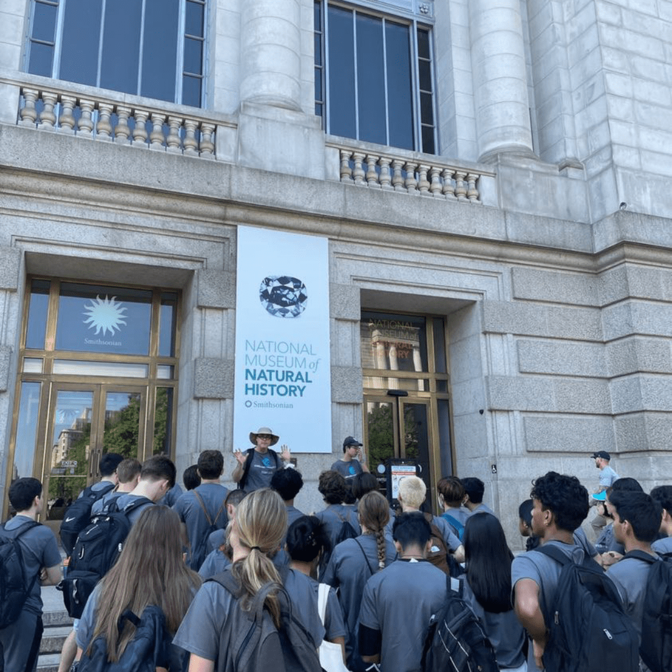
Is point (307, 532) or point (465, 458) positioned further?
point (465, 458)

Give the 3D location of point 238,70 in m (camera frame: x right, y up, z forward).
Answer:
(-1.71, 4.65, 11.90)

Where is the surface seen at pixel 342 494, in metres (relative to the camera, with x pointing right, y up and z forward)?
(0.05, -1.22, 5.21)

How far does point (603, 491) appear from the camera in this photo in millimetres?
9375

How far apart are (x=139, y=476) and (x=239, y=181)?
251 inches

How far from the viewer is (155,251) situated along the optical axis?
977 centimetres

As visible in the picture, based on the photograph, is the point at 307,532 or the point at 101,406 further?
the point at 101,406

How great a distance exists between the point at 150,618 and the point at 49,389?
8123 millimetres

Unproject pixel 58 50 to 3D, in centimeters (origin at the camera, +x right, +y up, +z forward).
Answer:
(-464, 477, 1135)

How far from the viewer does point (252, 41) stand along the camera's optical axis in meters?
11.3

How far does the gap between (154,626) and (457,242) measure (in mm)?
9729

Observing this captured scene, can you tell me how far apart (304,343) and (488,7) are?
8129mm

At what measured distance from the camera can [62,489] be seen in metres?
9.93

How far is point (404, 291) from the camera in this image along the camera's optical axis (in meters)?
11.3

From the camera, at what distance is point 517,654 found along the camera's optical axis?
3703 mm

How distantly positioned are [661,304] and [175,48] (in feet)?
32.3

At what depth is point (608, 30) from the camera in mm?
13016

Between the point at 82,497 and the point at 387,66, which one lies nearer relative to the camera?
the point at 82,497

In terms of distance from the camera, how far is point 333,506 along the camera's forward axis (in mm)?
5156

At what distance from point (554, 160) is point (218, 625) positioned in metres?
12.9

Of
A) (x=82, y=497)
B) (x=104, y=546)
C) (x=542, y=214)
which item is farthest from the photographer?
(x=542, y=214)

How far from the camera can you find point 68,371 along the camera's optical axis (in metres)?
10.2

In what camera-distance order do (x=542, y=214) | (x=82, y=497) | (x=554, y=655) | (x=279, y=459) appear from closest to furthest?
(x=554, y=655), (x=82, y=497), (x=279, y=459), (x=542, y=214)
